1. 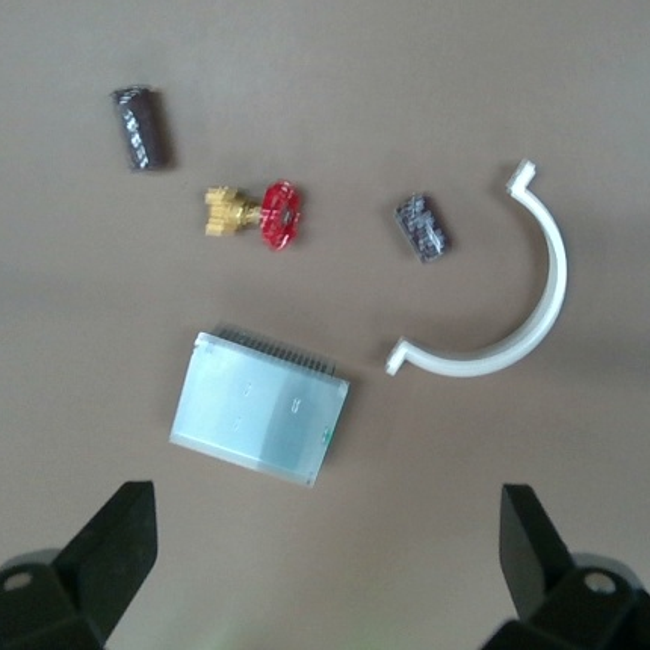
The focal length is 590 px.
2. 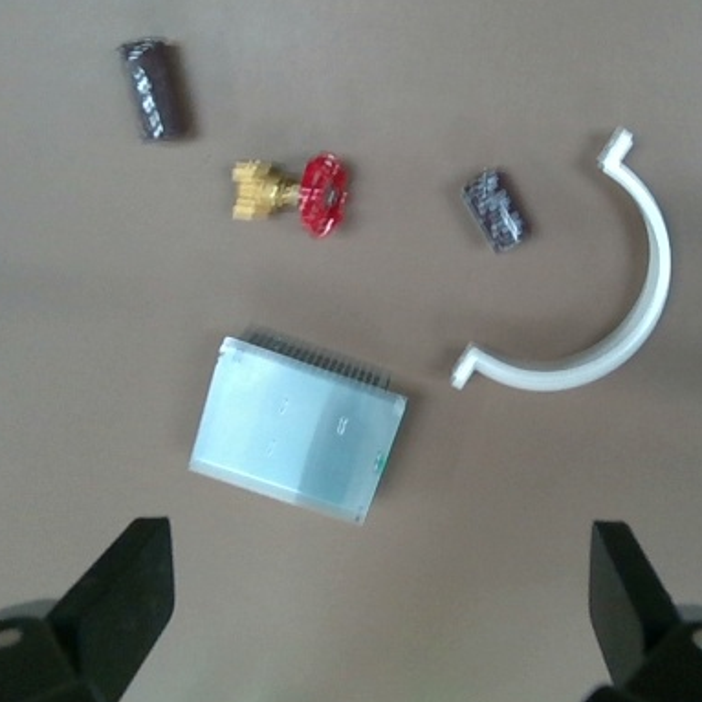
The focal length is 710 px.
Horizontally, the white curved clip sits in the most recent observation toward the right.
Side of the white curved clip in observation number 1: right.
